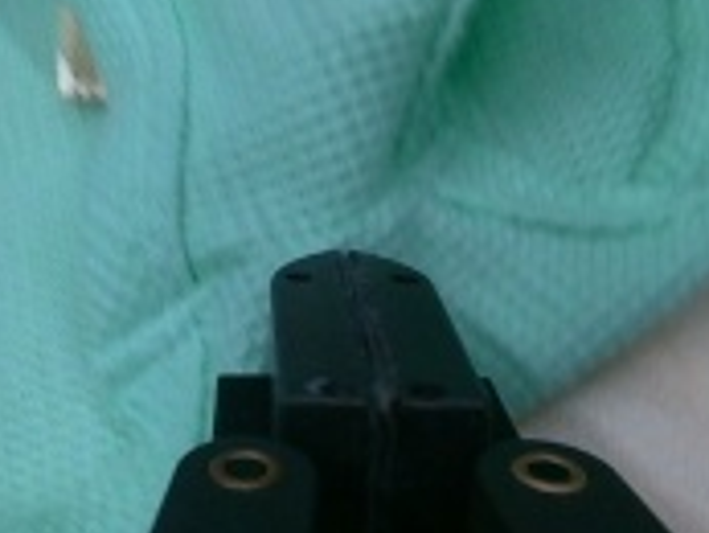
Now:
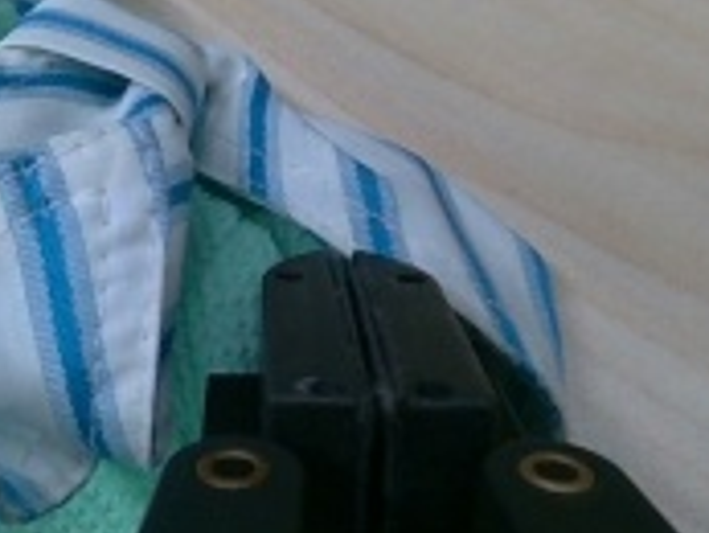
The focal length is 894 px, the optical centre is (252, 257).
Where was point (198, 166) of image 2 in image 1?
out of view
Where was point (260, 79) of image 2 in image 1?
out of view
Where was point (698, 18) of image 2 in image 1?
out of view
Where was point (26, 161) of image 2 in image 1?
out of view
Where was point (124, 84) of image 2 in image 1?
out of view
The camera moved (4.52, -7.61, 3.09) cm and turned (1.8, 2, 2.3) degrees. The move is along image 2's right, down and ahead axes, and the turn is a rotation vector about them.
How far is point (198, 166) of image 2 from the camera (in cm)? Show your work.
Match in image 1: out of view, so can't triangulate
Estimated depth ≈ 12.3 cm
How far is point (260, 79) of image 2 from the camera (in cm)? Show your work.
Match in image 1: out of view, so can't triangulate
Estimated depth ≈ 13.3 cm
